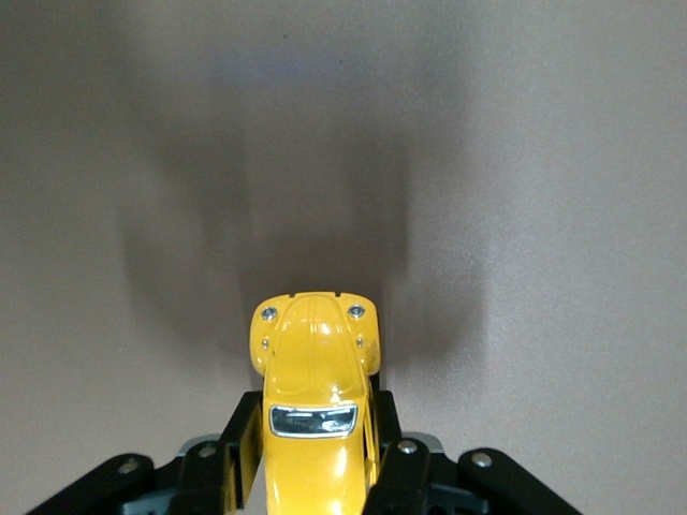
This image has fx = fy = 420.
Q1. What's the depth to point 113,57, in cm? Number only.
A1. 15.2

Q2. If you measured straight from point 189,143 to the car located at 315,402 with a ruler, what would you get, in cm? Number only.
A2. 10.5

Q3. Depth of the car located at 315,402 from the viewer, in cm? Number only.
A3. 13.6

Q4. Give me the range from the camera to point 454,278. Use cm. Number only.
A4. 15.5

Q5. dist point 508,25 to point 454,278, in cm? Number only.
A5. 8.8

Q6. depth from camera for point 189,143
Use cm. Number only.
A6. 15.6

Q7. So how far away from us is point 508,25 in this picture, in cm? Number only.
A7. 13.6

